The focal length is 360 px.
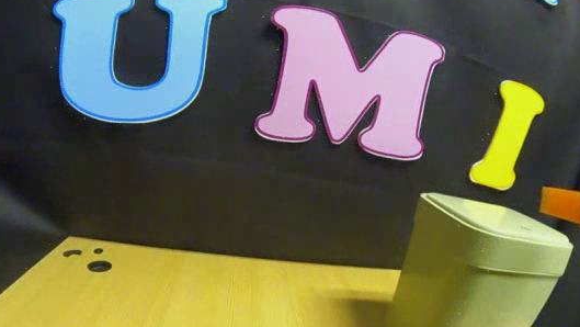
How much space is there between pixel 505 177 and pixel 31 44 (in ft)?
3.74

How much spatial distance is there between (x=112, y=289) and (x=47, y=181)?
0.33 metres

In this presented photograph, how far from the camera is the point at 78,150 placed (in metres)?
0.65

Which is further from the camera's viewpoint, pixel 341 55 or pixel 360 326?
pixel 341 55

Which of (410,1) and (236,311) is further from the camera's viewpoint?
(410,1)

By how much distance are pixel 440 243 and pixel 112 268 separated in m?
0.63

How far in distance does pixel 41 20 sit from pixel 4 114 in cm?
25.5

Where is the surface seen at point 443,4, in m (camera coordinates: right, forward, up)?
(0.360, 0.670, 0.421)

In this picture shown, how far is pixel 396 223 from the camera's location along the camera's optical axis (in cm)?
79.2

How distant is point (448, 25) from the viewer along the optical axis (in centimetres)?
68.2

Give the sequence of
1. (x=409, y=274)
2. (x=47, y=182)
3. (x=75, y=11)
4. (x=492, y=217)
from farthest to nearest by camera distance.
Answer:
(x=47, y=182)
(x=75, y=11)
(x=409, y=274)
(x=492, y=217)

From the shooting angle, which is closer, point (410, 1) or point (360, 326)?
point (360, 326)

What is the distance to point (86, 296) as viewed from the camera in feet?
1.67

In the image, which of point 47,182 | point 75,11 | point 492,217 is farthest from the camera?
point 47,182

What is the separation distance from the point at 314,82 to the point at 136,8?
38.8cm

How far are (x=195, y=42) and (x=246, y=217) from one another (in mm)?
431

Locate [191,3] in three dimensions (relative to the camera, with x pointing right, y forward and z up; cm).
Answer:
(-16.9, 61.2, 36.7)

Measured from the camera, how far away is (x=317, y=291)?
0.70 metres

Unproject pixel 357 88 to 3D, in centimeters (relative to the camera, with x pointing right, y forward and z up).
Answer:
(14.0, 69.4, 17.5)

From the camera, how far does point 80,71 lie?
602 millimetres

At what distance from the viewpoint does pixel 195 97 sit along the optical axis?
66.4 centimetres

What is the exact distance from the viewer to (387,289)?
2.478 ft

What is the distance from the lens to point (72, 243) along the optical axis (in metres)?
0.72
